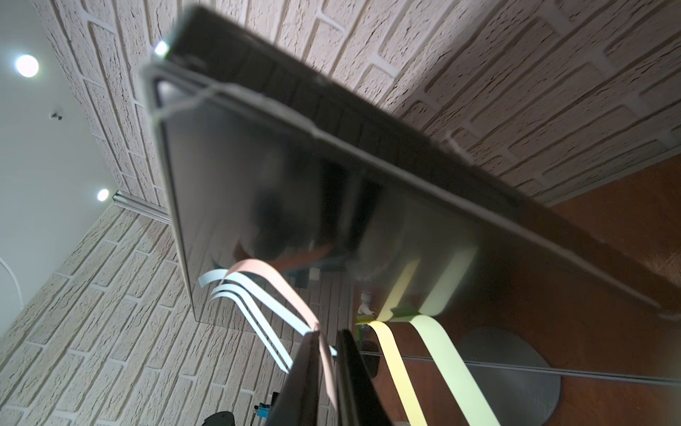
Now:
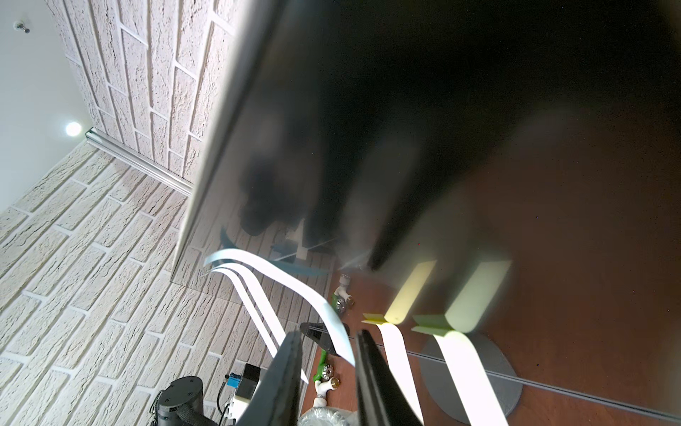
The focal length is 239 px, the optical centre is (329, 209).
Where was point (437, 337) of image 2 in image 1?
[414, 326]
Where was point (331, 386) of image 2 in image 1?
hidden
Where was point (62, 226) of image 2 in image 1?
[98, 284]
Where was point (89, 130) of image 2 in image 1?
[116, 193]
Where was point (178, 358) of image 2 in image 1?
[213, 399]
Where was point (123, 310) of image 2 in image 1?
[157, 356]
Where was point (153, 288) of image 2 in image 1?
[183, 331]
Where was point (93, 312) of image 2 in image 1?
[130, 362]
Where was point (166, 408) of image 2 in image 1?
out of view
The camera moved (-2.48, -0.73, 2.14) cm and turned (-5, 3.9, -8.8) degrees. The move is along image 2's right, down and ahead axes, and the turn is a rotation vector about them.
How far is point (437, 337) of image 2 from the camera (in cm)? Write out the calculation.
In image 1: (414, 326)
Lens distortion: small, but non-square pixels can throw off triangulation
Estimated depth: about 11.9 cm
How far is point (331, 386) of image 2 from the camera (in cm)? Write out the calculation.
In image 1: hidden, so can't triangulate
Estimated depth: about 71.7 cm
